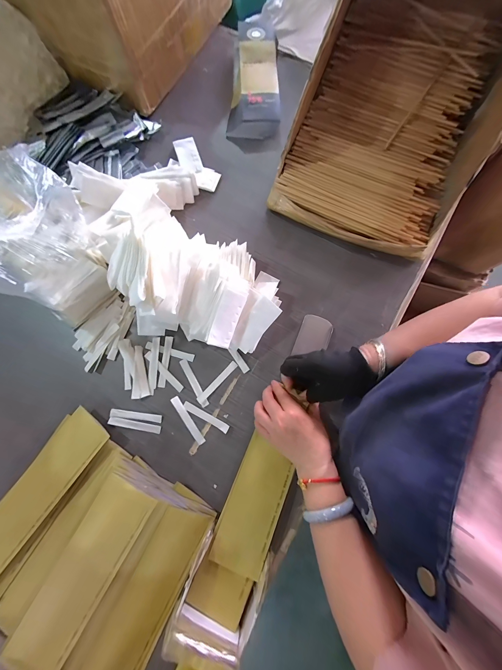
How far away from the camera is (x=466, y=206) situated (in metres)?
0.575

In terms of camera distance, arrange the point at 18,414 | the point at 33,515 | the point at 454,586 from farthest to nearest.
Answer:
the point at 18,414 → the point at 33,515 → the point at 454,586

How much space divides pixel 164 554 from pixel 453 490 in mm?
392

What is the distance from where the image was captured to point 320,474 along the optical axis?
1.045 feet

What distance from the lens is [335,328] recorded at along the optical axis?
0.455 meters

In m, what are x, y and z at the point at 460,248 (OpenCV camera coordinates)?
(0.574, -0.239, 0.680)

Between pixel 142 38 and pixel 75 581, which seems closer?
pixel 75 581

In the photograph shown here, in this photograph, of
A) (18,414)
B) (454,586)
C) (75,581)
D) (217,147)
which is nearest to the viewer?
(454,586)

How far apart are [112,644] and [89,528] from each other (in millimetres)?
166

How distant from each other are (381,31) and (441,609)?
32.07 inches

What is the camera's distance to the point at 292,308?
0.466 meters

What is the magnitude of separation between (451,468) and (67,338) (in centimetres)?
57.9

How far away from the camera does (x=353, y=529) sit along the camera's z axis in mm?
297

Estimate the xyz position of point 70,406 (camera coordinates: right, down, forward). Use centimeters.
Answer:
(-32.3, 12.8, 44.5)

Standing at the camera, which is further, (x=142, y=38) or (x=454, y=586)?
(x=142, y=38)

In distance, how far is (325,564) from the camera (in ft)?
0.958

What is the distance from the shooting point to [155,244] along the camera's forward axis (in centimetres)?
36.7

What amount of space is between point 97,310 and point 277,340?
0.339 meters

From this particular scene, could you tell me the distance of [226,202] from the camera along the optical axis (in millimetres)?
513

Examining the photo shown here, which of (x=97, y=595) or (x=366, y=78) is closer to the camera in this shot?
(x=97, y=595)

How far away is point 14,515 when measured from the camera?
1.266ft

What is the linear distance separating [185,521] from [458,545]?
0.343 metres

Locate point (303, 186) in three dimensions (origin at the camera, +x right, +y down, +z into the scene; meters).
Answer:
(0.096, -0.268, 0.449)
